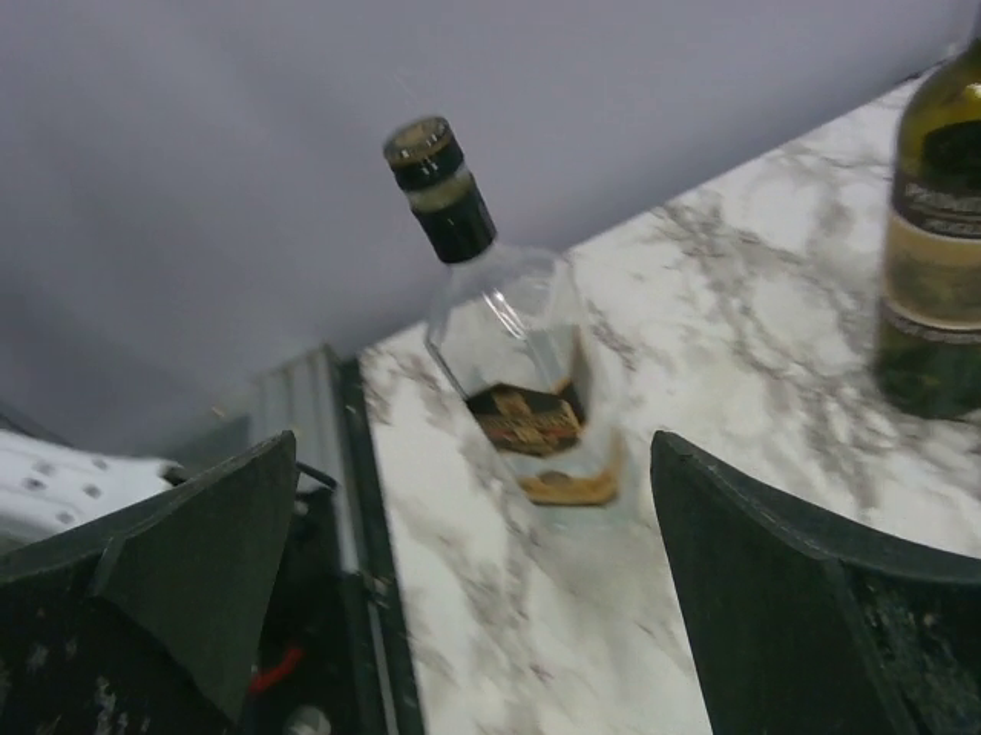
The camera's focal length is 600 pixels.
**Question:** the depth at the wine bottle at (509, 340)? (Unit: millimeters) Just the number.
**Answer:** 267

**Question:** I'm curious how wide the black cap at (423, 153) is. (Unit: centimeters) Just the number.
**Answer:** 2.6

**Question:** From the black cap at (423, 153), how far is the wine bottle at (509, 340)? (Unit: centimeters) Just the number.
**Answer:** 8.7

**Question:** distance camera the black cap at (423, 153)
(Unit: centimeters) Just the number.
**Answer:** 22.4

